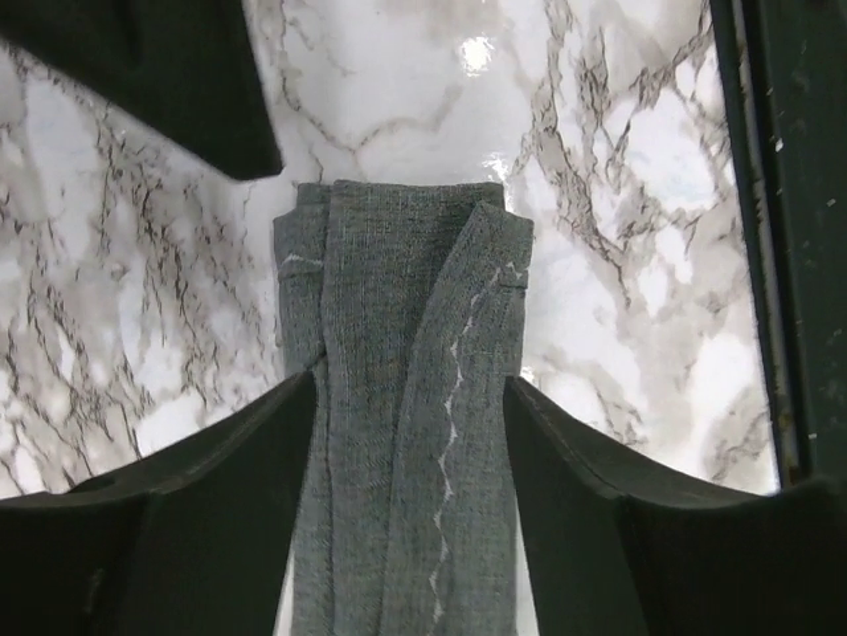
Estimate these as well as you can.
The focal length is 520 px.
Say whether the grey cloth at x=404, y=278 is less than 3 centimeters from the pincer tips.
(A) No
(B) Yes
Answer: A
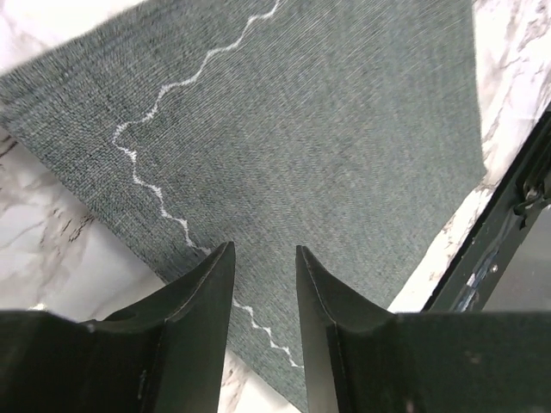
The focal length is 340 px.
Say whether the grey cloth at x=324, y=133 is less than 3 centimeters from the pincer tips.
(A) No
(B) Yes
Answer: A
